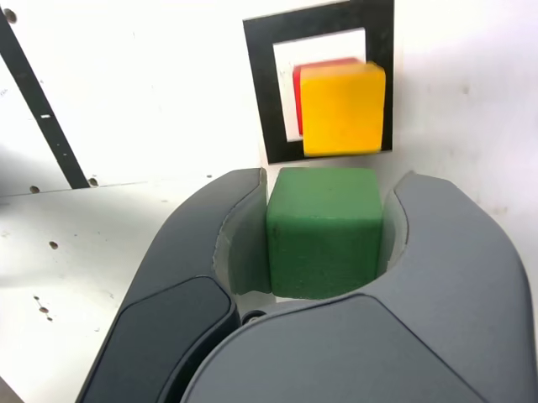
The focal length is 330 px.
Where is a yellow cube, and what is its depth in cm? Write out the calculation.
Pixel: (342, 96)
Edge pixels: (301, 111), (383, 106)
Size in the image = sqrt((383 - 301)^2 + (111 - 106)^2) = 82 px
Physical size: about 4.0 cm
Distance from the camera = focal length * physical size / size in the image = 330 * 4.0 / 82 = 16.1 cm
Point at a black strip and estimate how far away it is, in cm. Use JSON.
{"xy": [56, 142], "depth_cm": 28.4}
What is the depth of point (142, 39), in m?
0.23
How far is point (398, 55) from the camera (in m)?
0.22
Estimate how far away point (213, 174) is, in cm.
28.1
